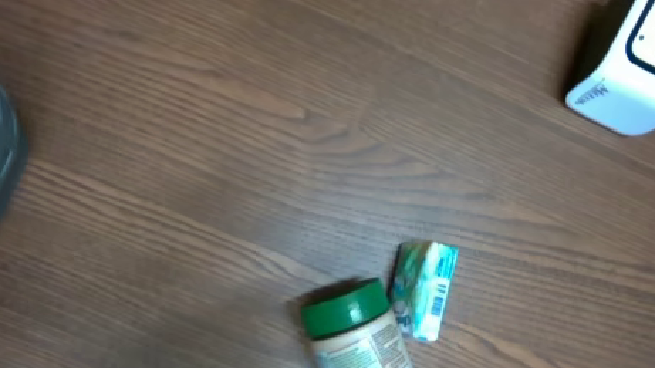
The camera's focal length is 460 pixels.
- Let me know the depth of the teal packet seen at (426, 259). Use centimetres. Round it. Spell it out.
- Thirty-six centimetres.
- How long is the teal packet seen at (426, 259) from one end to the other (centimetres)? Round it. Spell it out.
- Seven centimetres.
